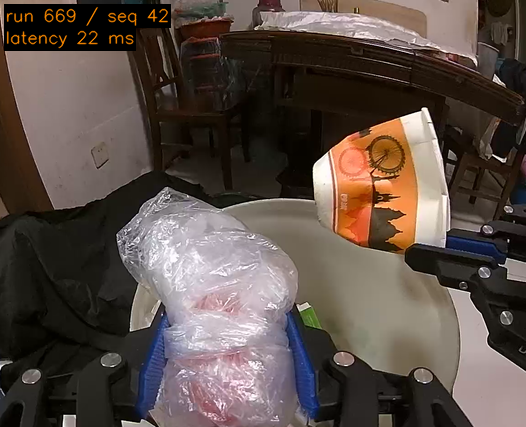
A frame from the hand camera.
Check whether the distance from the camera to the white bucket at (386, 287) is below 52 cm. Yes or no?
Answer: yes
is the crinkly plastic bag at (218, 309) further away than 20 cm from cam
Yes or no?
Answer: no
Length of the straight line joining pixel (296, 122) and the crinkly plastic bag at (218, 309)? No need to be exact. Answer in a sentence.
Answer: From pixel (296, 122) to the crinkly plastic bag at (218, 309) it is 148 cm.
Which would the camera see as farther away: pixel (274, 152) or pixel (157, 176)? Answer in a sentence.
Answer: Comparing how far pixel (274, 152) and pixel (157, 176) are from the camera, the farther is pixel (274, 152).
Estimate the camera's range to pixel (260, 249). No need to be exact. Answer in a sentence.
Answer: The camera sees pixel (260, 249) at a depth of 12 cm.
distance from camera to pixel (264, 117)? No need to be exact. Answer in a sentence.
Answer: Measured from the camera, pixel (264, 117) is 153 cm away.
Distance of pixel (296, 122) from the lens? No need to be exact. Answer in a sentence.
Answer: Pixel (296, 122) lies at roughly 146 cm from the camera.
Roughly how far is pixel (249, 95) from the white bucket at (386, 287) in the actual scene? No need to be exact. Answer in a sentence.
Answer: The vector from pixel (249, 95) to the white bucket at (386, 287) has a length of 142 cm.
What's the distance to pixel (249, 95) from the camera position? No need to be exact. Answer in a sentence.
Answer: Along the camera's viewing axis, pixel (249, 95) is 146 cm out.
